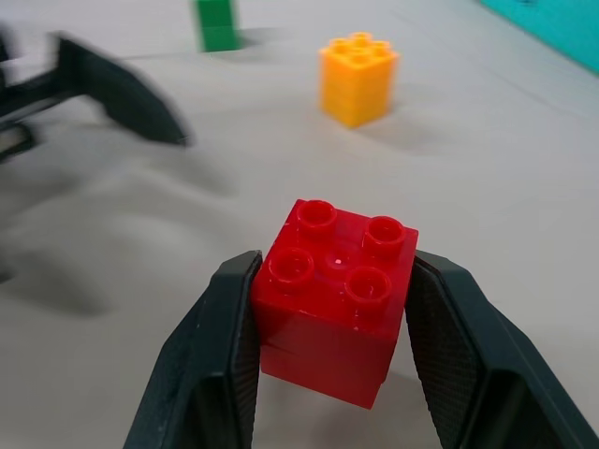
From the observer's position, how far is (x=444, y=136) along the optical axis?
0.679ft

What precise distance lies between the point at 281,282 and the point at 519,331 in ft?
0.15

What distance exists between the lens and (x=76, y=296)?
136mm

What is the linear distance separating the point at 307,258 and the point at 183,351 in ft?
0.10

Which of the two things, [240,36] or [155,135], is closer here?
[155,135]

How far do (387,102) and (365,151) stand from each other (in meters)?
0.04

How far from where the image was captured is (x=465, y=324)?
66 millimetres

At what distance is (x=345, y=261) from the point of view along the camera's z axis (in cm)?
8.3

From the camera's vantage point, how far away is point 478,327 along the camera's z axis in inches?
2.54

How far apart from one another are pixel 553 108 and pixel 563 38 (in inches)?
3.48

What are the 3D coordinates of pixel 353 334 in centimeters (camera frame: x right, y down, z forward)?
(1.2, 2.2, 7.4)

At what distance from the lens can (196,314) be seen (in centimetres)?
7.2

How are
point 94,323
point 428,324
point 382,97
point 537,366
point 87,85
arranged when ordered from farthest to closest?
point 382,97, point 87,85, point 94,323, point 428,324, point 537,366

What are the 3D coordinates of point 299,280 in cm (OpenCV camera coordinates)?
(0.1, 1.1, 7.5)

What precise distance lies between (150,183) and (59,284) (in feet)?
0.20

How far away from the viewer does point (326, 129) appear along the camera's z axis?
213 millimetres

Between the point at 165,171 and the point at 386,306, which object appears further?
the point at 165,171

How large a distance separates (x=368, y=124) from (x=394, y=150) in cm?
2.7

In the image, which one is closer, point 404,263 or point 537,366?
point 537,366

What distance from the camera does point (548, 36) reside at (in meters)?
0.28

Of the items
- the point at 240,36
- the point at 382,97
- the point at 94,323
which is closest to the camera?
the point at 94,323

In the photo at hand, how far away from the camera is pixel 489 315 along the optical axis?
0.220 ft

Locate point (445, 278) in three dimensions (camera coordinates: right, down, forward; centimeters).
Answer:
(3.2, 1.2, 7.9)
